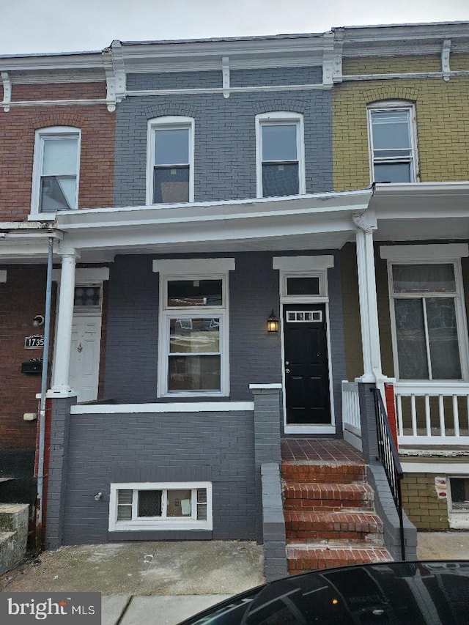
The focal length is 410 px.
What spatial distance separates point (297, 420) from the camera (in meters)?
6.70

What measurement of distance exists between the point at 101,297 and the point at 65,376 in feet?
6.70

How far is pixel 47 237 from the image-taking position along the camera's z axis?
5.54 metres

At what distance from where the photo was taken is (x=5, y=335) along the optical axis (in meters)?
7.05

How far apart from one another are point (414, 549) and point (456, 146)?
647 centimetres

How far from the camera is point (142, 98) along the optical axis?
300 inches

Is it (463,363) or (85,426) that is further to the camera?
(463,363)

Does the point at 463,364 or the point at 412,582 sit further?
the point at 463,364

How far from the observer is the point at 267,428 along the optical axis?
194 inches

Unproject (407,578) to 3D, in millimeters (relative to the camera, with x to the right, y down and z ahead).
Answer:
(887, 1361, 2102)

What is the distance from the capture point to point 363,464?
491 centimetres

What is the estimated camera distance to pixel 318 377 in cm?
678

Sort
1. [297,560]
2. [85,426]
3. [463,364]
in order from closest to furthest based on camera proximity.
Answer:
[297,560] → [85,426] → [463,364]

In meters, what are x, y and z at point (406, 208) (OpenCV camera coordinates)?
(2.35, -1.42, 5.62)

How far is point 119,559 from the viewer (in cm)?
444

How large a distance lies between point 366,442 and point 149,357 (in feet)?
11.9

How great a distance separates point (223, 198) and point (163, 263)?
5.18 ft

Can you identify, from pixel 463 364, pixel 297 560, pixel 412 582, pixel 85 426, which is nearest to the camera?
pixel 412 582

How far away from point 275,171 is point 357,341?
334 centimetres

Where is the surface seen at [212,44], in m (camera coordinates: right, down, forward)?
(-0.39, -4.78, 7.32)

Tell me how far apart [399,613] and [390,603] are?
92 millimetres

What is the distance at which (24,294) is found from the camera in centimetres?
713

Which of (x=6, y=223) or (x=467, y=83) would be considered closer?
(x=6, y=223)
